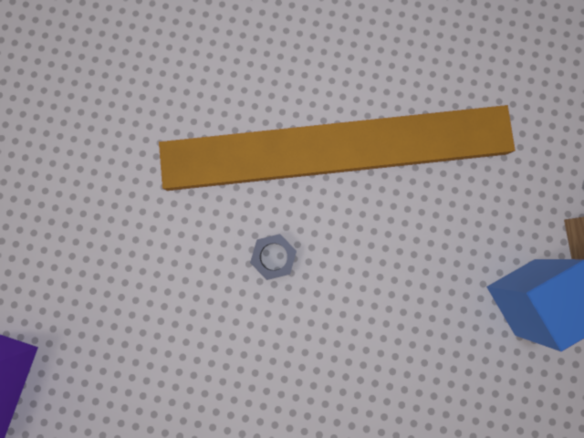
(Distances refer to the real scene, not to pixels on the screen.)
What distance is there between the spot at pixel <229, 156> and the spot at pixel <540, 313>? ~7.8 in
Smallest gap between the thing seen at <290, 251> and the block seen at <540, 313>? ~4.9 in
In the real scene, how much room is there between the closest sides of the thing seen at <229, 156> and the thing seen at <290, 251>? ~1.4 in
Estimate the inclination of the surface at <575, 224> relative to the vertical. ~0 deg
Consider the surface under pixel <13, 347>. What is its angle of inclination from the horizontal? ~90 deg
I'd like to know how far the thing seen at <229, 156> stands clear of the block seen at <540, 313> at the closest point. ~2.8 in
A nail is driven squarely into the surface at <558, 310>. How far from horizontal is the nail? ~90 deg
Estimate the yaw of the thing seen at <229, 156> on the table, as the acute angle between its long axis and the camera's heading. ~82 deg
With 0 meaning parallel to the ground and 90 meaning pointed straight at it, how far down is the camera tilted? ~85 deg
